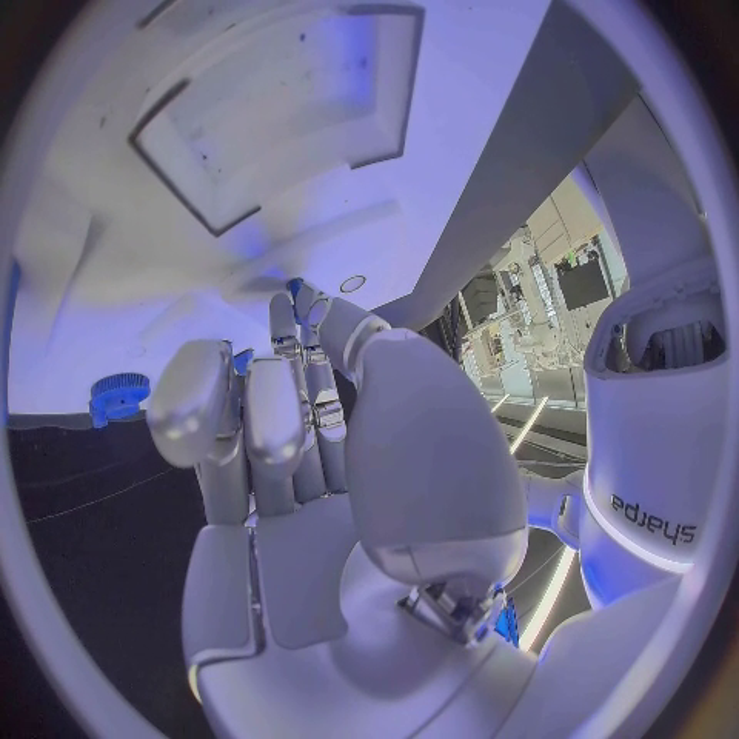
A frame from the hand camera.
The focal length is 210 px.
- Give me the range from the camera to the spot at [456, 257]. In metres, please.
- Approximately 0.221m.
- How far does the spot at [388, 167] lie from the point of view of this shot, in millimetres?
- Approximately 78mm.
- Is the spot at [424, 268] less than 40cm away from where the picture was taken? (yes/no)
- Yes.
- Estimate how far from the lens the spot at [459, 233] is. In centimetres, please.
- Approximately 16.7cm.
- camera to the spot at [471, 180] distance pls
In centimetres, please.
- Approximately 10.3cm.
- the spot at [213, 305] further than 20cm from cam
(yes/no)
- No.
